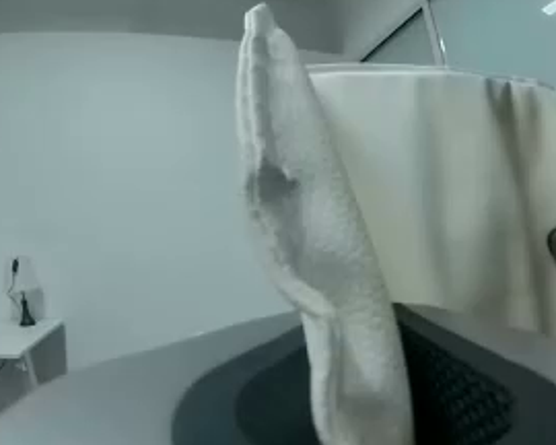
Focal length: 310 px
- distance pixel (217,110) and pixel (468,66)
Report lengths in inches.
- 60.7 in
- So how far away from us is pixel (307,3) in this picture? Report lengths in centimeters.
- 225.9 cm
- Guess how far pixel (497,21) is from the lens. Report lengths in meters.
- 0.969 m
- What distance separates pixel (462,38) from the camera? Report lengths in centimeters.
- 117.1 cm
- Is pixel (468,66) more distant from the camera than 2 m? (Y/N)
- N
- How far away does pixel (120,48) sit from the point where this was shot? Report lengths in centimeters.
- 181.6 cm
